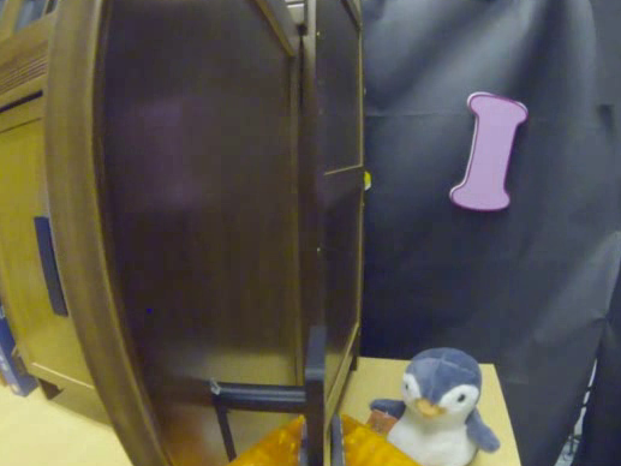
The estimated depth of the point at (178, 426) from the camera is 0.11 metres.
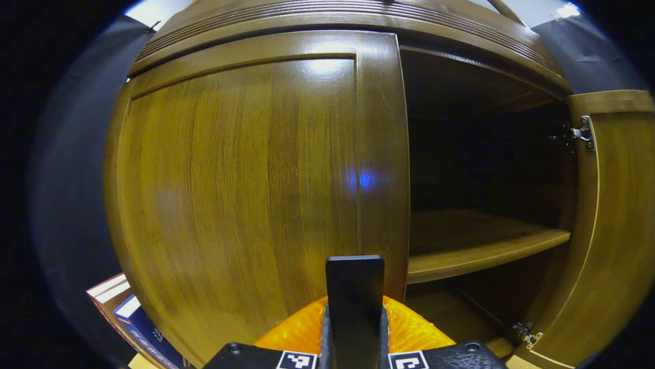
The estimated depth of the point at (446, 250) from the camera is 0.17 metres.
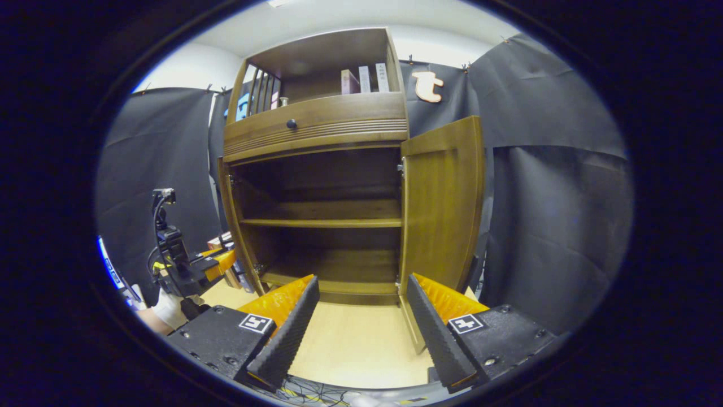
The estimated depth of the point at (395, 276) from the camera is 0.64 metres.
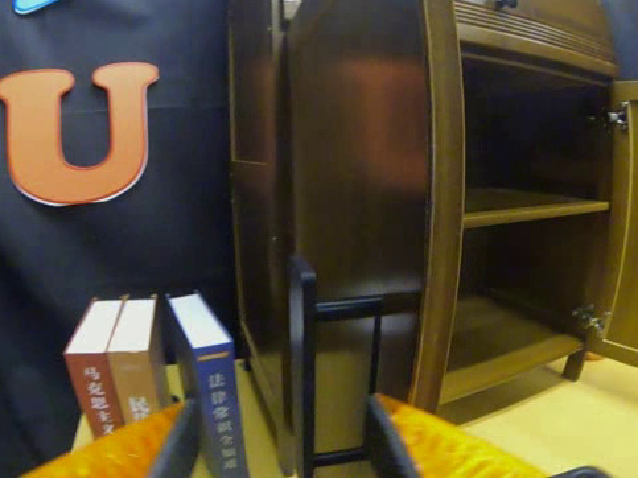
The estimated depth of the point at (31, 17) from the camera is 0.57 metres.
